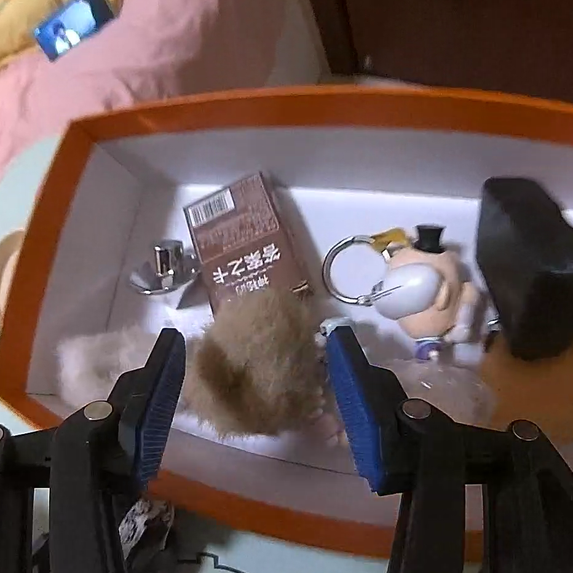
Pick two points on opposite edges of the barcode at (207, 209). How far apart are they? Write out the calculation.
Physical size: about 2.1 cm
Edge pixels: (189, 218), (232, 198)
Size in pixels = sqrt((232 - 189)^2 + (218 - 198)^2) = 47 px
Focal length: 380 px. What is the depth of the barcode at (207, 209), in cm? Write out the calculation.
Depth = focal length * physical size / size in pixels = 380 * 2.1 / 47 = 17.0 cm
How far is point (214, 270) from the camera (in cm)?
15.7
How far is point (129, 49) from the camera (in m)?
0.440
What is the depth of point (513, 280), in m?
0.096
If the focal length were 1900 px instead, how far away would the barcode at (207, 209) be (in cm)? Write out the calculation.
Depth = focal length * physical size / size in pixels = 1900 * 2.1 / 47 = 84.9 cm
